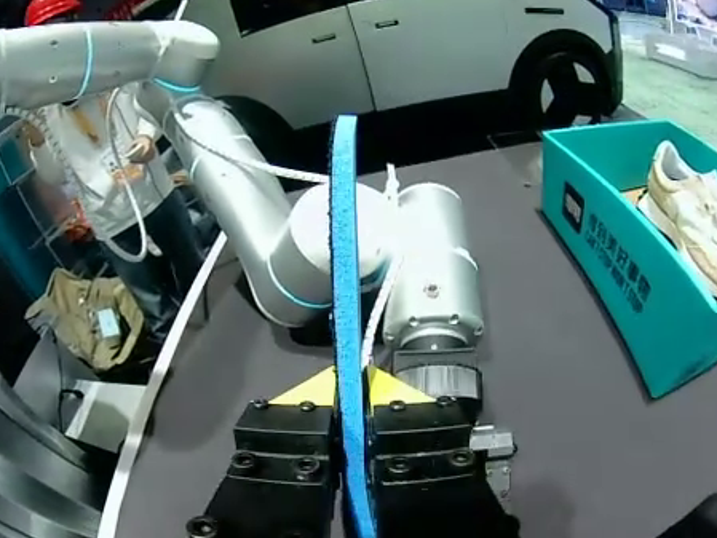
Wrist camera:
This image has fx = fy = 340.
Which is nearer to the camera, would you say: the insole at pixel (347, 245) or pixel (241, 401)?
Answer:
The insole at pixel (347, 245).
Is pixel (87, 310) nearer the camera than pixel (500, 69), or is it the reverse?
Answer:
Pixel (87, 310).
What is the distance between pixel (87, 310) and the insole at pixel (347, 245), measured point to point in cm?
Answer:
188.5 cm.
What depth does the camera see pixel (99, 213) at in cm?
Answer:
88.4 cm.
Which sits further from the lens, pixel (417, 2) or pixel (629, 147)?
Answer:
Pixel (417, 2).
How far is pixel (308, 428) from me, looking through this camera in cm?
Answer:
8.2 cm.
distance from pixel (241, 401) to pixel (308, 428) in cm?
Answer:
35.2 cm.
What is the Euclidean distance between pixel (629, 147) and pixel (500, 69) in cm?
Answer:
203.1 cm.
